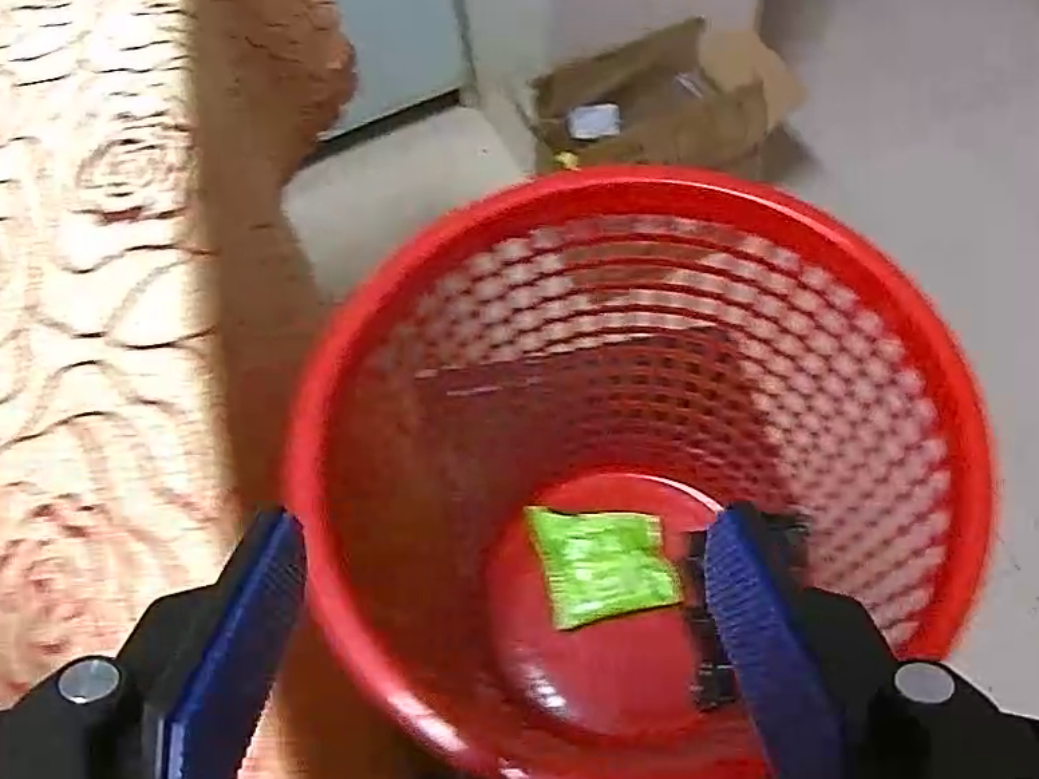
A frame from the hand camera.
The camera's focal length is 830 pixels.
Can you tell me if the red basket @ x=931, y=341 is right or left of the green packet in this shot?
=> Right
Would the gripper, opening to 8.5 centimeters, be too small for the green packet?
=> No
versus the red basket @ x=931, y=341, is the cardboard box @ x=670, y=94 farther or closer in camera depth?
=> Farther
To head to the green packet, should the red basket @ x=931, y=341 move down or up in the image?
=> Down
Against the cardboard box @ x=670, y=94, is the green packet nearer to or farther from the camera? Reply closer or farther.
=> Closer
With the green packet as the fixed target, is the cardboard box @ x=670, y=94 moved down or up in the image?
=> Down
